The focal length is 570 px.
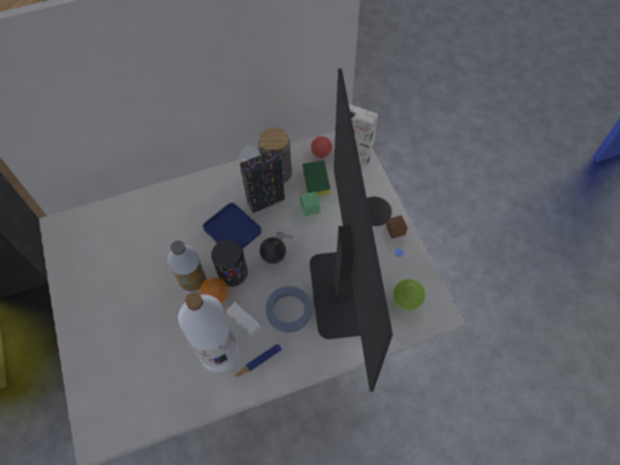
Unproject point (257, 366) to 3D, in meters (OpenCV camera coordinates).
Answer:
(-0.118, 0.300, 1.275)

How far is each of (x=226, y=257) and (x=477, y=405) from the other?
117.9 centimetres

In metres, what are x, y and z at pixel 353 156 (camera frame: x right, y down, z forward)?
(0.076, -0.135, 1.009)

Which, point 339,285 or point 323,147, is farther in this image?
point 323,147

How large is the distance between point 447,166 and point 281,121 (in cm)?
111.0

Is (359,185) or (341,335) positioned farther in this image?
(341,335)

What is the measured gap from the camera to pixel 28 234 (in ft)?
7.124

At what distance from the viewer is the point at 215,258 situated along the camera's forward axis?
1.297 meters

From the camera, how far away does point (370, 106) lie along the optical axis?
2.678 meters

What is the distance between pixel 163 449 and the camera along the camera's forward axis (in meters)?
1.936

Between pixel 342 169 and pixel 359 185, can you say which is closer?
pixel 359 185

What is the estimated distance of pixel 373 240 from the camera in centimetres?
91.0

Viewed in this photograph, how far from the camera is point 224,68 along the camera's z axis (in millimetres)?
1389

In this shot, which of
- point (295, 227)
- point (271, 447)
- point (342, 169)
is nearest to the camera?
point (342, 169)

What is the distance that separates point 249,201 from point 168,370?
0.456m

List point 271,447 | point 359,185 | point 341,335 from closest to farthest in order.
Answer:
1. point 359,185
2. point 341,335
3. point 271,447

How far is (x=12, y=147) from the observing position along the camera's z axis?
1.362 metres

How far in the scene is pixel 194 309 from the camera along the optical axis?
1031 mm

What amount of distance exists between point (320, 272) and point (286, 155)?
1.004ft

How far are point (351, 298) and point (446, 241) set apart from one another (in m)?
1.074

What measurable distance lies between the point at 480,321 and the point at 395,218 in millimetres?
916

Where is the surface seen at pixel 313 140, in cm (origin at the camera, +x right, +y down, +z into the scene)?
(0.9, -24.7, 153.8)

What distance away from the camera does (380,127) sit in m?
2.614
